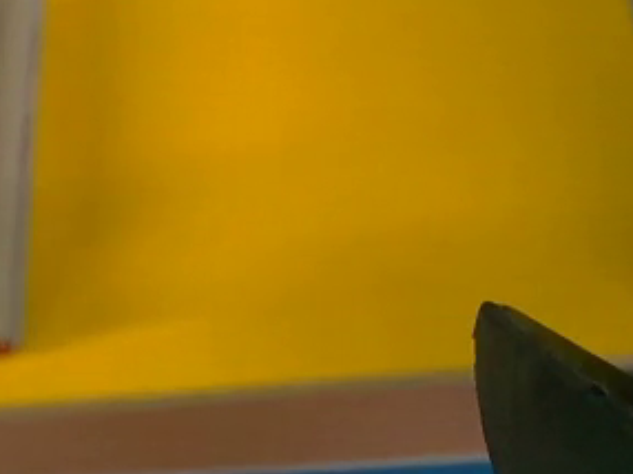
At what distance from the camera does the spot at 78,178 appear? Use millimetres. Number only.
260
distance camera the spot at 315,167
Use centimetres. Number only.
24.8
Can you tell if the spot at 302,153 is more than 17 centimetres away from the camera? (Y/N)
Y
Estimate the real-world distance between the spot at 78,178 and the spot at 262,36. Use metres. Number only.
0.071
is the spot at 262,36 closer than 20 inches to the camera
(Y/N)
Y
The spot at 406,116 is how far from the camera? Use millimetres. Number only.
249
